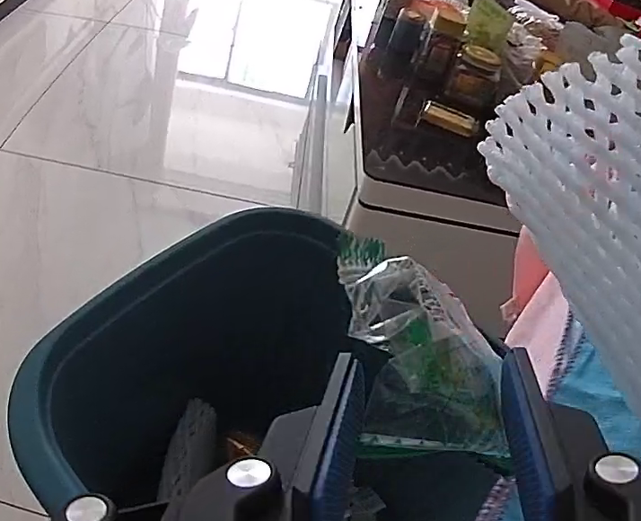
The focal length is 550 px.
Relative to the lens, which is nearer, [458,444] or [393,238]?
[458,444]

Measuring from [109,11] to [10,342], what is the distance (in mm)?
1413

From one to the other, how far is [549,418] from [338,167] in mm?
952

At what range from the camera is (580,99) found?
14.2cm

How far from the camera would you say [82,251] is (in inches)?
41.63

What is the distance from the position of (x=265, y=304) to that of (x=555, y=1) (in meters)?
2.206

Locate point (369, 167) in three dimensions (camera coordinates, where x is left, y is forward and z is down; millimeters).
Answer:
(-71, 813, -138)

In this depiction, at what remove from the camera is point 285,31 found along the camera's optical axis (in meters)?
2.008

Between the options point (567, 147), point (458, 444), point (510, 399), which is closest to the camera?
point (510, 399)

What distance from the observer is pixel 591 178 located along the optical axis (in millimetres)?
145

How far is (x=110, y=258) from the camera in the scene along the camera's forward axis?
106.7 cm

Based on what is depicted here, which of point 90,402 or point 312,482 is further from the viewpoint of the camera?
point 90,402

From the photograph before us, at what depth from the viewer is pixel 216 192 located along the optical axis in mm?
1287

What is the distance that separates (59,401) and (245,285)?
0.378ft

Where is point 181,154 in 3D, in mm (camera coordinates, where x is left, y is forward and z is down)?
(355, 1348, -257)

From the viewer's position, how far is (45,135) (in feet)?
4.148

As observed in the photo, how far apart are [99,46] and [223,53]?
434mm

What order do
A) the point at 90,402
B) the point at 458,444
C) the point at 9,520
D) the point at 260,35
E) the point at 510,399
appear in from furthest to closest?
the point at 260,35 → the point at 9,520 → the point at 90,402 → the point at 458,444 → the point at 510,399

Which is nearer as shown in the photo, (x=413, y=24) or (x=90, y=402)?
(x=90, y=402)

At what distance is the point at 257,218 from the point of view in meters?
0.281

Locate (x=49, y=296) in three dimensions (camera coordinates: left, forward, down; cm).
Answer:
(51.9, 96.2, 7.4)

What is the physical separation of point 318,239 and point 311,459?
0.199 metres

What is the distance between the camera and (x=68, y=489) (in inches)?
6.47
